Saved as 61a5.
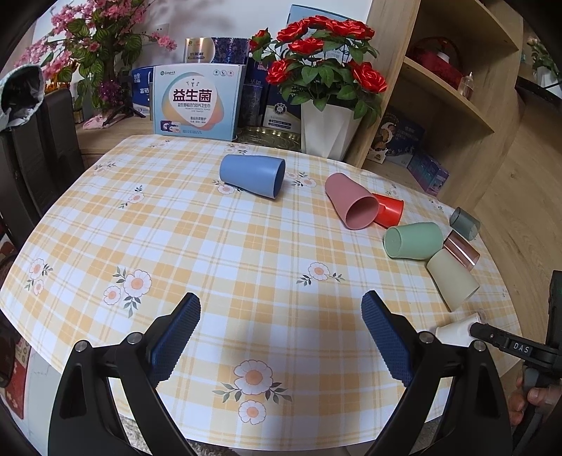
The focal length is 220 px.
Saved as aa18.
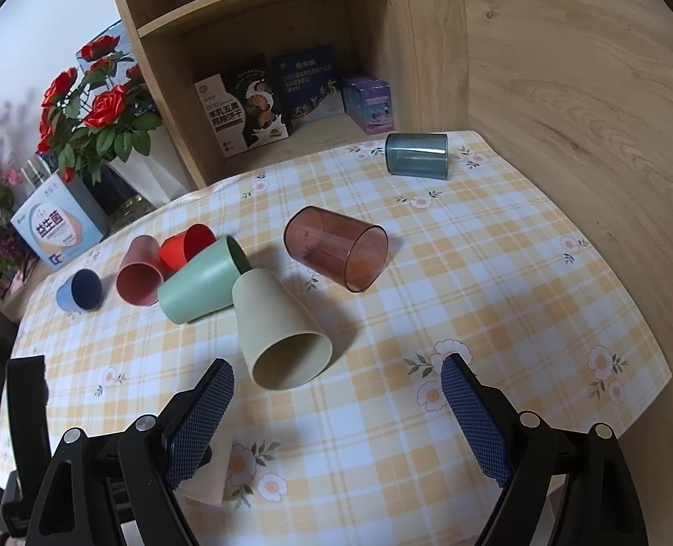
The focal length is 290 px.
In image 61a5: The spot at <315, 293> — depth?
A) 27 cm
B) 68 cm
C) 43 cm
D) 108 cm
A
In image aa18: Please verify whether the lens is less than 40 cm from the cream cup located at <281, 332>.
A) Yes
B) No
A
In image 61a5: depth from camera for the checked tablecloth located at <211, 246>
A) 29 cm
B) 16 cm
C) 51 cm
A
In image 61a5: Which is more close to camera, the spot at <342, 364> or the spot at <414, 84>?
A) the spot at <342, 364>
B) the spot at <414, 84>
A
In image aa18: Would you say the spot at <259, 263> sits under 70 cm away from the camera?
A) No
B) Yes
B
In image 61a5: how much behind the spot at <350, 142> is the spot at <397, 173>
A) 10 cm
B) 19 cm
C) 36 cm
B
